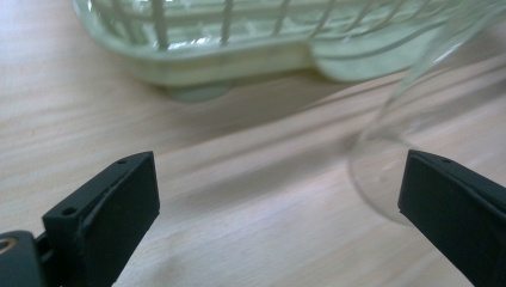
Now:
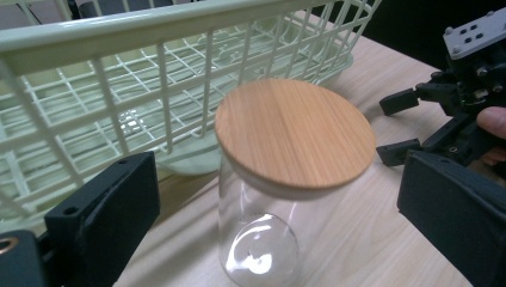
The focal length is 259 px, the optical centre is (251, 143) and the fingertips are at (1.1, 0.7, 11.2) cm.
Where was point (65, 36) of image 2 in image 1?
out of view
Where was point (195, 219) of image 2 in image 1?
[319, 126]
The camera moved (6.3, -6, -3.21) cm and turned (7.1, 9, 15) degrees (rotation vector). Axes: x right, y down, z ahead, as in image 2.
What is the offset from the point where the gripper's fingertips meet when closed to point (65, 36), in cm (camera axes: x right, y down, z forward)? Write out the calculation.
Match in image 1: out of view, so can't triangulate
Estimated depth ≈ 9.3 cm
Right of the camera = (x − centre x) × depth / focal length = (65 − 251) × 9.3 / 259 = -6.7 cm
Down from the camera = (y − centre y) × depth / focal length = (36 − 143) × 9.3 / 259 = -3.8 cm
From the fingertips = (right, down, depth) − fingertips = (-6.7, -3.8, 9.3) − (1.1, 0.7, 11.2) = (-7.8, -4.5, -1.9) cm
Would closing now pinch that exact spot? no
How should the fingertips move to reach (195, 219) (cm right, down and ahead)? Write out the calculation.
Match in image 1: (319, 126)
Lens distortion: small
With the camera's turn undone = (319, 126) rotated by (-7.1, -9, -15) degrees = (275, 147)
Disparity in x = 275 − 195 = 80 px
Pixels from centre = 275 − 251 = 24 px
Depth = (focal length × move right − pixels from centre × move ahead) / disparity = (259 × 6.3 − 24 × (-3.21)) / 80 = (1631.7 − (-77.04)) / 80 = 1708.74 / 80 = 21.4 cm
Right of the camera = (x − centre x) × depth / focal length = (195 − 251) × 21.4 / 259 = -4.6 cm
Down from the camera = (y − centre y) × depth / focal length = (219 − 143) × 21.4 / 259 = 6.3 cm
From the fingertips = (right, down, depth) − fingertips = (-4.6, 6.3, 21.4) − (1.1, 0.7, 11.2) = (-5.7, 5.6, 10.2) cm
Would closing now pinch that exact spot? no
